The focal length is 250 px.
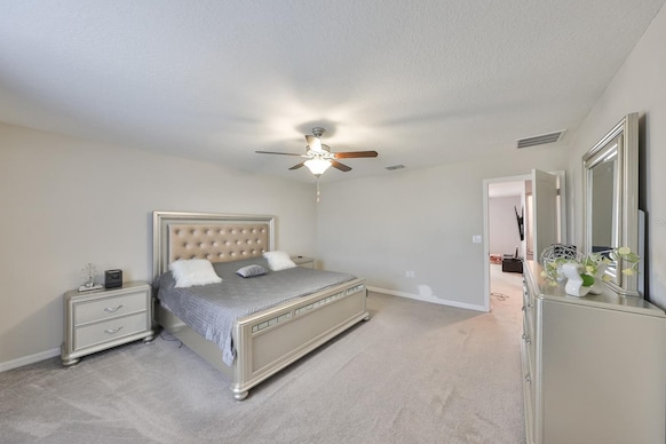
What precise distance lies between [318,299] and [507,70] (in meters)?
2.40

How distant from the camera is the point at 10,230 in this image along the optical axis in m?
2.24

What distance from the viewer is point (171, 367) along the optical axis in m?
2.27

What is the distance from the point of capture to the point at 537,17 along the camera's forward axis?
117 cm

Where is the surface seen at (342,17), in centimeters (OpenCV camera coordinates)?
(4, -95, 115)

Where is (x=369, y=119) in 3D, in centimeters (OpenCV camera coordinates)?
(32, -93, 224)

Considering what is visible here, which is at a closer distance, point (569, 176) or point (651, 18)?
point (651, 18)

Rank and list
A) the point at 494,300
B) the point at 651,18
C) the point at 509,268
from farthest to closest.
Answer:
the point at 509,268 → the point at 494,300 → the point at 651,18

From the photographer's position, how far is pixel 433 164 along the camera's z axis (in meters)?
3.91

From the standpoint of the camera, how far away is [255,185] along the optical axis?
426 cm

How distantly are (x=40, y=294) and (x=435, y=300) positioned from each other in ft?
16.1

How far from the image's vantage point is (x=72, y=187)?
255cm

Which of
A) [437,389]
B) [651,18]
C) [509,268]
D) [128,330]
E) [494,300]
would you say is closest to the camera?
[651,18]

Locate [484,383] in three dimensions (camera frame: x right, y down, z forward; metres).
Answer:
(1.24, 1.33, 2.06)

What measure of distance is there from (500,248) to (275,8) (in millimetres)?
9274

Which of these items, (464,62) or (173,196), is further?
(173,196)

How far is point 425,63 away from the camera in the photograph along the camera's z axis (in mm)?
1486

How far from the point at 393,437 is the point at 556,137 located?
10.9 feet

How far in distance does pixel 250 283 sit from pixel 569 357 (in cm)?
277

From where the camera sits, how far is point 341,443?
59.5 inches

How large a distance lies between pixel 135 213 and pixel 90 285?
2.92 ft

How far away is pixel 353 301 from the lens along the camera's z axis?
10.3ft

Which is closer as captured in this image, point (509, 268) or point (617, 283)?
point (617, 283)
